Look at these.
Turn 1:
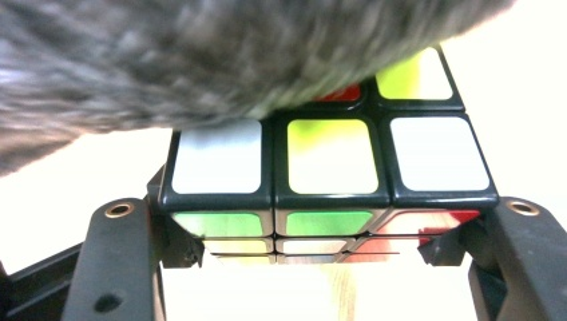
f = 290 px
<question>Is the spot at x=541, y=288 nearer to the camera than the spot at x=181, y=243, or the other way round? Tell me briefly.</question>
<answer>That would be the spot at x=541, y=288.</answer>
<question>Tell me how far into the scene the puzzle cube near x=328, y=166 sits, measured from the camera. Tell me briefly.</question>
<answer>I'd estimate 6.7 cm.</answer>
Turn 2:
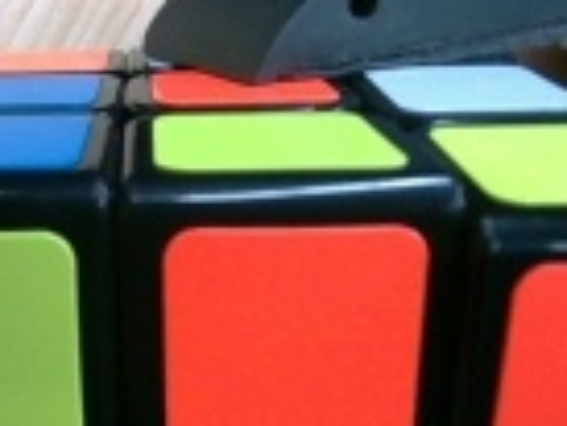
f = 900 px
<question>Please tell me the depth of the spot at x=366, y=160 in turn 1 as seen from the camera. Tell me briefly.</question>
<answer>The camera is 6.8 cm from the spot at x=366, y=160 in turn 1.</answer>
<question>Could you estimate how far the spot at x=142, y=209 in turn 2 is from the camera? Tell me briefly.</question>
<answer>Close to 6.0 cm.</answer>
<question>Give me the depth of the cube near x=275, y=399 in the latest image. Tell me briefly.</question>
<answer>Maybe 6.6 cm.</answer>
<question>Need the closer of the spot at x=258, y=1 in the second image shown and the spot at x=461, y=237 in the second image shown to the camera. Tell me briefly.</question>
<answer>The spot at x=461, y=237 in the second image shown is closer.</answer>
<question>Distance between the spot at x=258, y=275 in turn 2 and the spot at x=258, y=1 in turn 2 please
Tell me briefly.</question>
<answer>It's about 3.6 cm.</answer>
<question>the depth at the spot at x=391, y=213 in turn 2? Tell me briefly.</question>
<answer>Somewhere near 6.3 cm.</answer>
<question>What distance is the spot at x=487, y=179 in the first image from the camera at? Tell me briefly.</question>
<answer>I'd say 6.5 cm.</answer>
